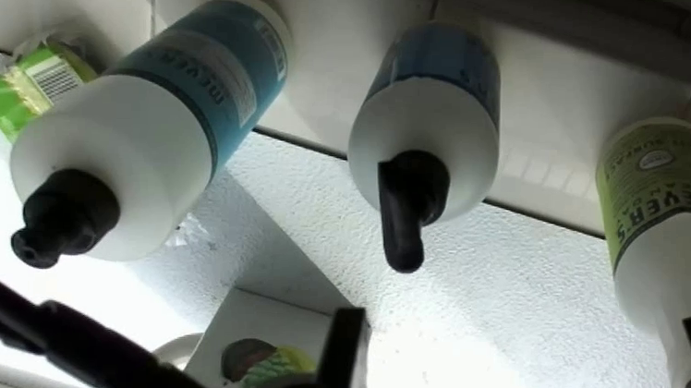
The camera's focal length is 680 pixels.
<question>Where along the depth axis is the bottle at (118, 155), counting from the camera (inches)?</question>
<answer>About 9.5 in from the camera.</answer>
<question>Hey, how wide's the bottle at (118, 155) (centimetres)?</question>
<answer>I'd estimate 5.8 cm.</answer>
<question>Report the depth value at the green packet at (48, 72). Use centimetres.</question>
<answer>Close to 39.0 cm.</answer>
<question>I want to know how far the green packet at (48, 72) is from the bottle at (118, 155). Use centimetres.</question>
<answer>That's roughly 19.5 cm.</answer>
